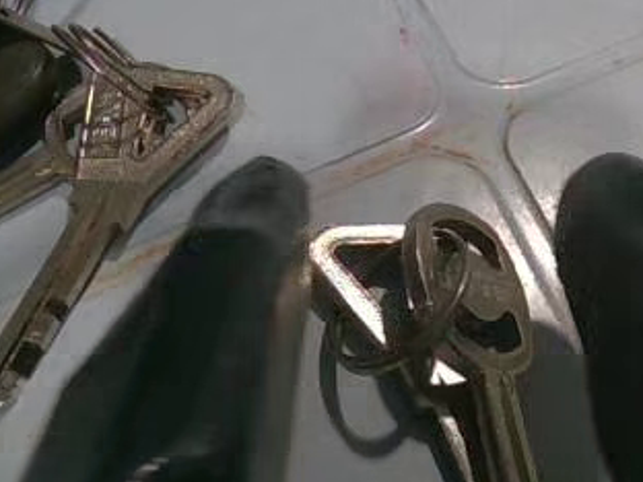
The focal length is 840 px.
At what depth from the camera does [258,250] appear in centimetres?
8.5

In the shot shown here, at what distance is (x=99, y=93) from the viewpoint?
130mm

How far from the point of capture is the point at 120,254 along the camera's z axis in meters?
0.120

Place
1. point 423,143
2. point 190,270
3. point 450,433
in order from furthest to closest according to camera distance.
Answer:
point 423,143 → point 450,433 → point 190,270

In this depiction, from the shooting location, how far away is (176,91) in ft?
0.431

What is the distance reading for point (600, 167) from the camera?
0.351 ft

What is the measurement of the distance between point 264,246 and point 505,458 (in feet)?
0.119

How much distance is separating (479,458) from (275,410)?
0.092 ft

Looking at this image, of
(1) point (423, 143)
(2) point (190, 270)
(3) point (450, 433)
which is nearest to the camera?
(2) point (190, 270)

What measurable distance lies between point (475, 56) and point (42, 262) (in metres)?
0.076

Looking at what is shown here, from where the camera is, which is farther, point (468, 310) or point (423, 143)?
point (423, 143)

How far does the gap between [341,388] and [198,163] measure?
0.136ft

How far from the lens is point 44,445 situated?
6.8 cm

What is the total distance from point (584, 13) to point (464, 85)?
0.029 m

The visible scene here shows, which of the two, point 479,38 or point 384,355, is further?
point 479,38

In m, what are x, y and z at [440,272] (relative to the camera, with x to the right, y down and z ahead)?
(0.015, 0.004, 0.109)

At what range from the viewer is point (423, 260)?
107 millimetres

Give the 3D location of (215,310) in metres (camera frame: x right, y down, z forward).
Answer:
(-0.009, 0.006, 0.075)

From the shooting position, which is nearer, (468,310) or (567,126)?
(468,310)

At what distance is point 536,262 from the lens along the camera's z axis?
11.7 centimetres

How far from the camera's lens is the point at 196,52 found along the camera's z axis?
0.139 m

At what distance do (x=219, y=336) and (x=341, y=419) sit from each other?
40 millimetres

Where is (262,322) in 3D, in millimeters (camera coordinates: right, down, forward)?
(-5, 7, 77)
